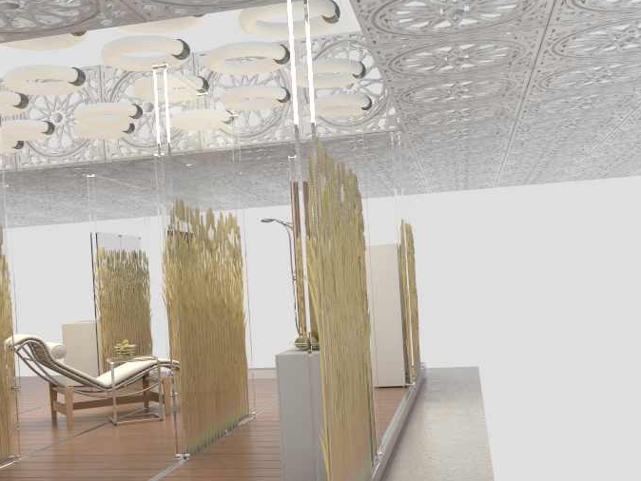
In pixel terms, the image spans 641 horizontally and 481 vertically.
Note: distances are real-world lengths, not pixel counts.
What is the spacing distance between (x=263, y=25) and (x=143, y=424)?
340 centimetres

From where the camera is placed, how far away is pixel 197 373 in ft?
18.6

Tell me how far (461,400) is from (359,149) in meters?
4.39

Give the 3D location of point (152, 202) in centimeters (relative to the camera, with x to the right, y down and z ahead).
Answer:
(-308, -69, 1538)

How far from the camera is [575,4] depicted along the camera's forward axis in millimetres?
5634

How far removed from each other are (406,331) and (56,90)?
13.9 feet

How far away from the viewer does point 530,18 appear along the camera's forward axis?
5911 mm

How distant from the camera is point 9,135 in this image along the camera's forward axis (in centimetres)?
961

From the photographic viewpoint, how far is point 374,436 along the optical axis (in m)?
4.83

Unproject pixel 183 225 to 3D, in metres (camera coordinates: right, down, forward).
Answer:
(-0.92, -0.10, 5.61)

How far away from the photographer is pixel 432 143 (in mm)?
10796

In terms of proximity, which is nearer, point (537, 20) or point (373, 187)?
point (537, 20)

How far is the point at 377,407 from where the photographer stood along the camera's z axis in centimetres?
507

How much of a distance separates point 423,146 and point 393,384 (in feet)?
12.0

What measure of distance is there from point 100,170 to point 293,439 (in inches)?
294

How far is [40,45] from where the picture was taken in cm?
630

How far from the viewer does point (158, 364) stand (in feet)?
23.5

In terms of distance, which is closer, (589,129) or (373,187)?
(589,129)

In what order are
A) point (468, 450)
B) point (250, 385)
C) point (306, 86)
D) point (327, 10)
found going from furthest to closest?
1. point (250, 385)
2. point (468, 450)
3. point (327, 10)
4. point (306, 86)

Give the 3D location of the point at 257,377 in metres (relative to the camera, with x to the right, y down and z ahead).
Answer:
(-0.78, 1.69, 10.29)

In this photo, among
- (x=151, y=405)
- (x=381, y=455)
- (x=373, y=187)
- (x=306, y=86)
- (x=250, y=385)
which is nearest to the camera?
(x=306, y=86)

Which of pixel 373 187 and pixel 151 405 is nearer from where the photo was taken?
pixel 151 405

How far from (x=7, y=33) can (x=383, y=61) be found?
283 cm
